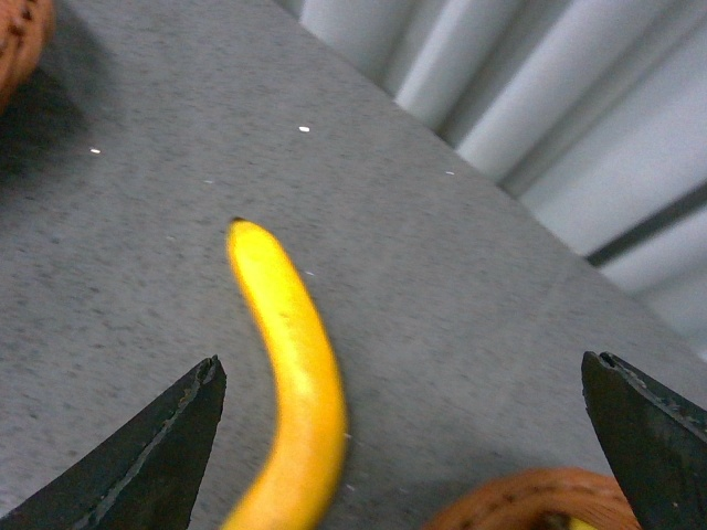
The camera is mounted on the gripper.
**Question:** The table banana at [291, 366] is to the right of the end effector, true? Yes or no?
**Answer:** no

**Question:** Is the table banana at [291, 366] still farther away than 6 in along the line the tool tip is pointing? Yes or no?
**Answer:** no

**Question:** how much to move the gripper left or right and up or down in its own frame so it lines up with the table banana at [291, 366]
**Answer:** 1.6 in to the left, 3.5 in down

